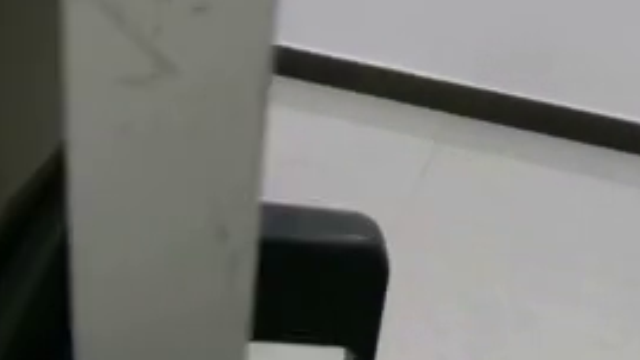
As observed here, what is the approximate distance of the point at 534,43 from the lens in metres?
1.76

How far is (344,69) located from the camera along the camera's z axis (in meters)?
1.89

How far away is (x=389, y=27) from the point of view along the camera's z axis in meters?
1.84

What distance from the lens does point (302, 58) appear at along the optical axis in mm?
1905

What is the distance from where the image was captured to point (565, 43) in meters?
1.73

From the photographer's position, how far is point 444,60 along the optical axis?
72.22 inches

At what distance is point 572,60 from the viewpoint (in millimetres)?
1743
